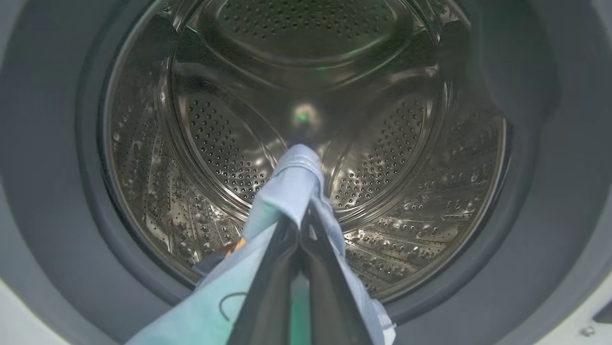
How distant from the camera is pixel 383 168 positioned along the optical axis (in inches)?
18.02

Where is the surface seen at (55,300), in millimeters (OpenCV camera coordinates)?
(-139, 75, 123)

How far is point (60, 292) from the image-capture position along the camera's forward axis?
12.8 cm

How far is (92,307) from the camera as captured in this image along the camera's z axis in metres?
0.145

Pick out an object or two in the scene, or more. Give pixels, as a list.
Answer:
- light-blue bear-print garment (292, 177)

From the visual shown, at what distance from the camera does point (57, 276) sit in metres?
0.129

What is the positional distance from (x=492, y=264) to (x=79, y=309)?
28.6 cm

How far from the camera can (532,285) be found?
14.2cm

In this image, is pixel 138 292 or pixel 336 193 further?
pixel 336 193

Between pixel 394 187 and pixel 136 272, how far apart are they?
0.416 metres

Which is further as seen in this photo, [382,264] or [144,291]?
[382,264]

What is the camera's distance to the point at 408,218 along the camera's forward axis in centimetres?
41.3

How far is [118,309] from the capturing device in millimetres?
163

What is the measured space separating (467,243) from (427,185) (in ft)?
0.684

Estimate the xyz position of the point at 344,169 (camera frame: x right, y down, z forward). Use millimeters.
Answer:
(82, 9, 479)

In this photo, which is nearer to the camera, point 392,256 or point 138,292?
point 138,292

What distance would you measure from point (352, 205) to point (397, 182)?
10.2 cm

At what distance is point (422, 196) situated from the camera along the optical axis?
0.407 meters
